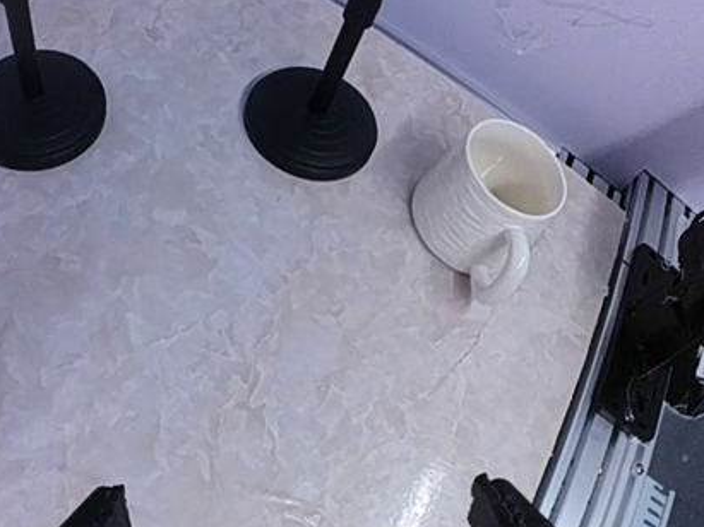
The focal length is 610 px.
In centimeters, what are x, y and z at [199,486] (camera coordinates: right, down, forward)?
(-8.8, 13.5, 33.9)

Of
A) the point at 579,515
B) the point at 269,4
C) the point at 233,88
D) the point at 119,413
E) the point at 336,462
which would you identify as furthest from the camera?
the point at 269,4

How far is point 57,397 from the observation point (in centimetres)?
32.9

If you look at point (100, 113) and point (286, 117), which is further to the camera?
point (286, 117)

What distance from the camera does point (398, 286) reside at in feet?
1.484

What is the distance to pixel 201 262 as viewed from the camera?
1.331ft

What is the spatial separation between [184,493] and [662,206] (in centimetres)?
57.3

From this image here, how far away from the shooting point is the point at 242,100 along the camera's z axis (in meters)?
0.484

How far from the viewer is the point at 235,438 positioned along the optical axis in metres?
0.359

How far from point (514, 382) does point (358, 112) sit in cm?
25.5

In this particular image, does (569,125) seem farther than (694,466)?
Yes

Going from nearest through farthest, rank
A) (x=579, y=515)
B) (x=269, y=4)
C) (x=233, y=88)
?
(x=579, y=515) < (x=233, y=88) < (x=269, y=4)

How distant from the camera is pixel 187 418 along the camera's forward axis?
35.5 cm

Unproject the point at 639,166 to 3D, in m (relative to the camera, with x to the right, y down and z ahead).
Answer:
(0.336, -0.106, 0.645)

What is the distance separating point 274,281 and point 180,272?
66 millimetres

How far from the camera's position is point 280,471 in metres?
0.360

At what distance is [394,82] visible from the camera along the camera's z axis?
1.832 feet

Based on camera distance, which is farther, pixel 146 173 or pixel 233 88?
pixel 233 88

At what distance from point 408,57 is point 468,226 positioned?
0.237 metres

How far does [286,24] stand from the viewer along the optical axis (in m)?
0.547

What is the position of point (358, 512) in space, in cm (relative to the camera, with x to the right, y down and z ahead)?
(0.7, 15.8, 36.4)

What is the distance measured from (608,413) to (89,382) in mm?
390

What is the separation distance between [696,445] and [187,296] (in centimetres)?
46.1
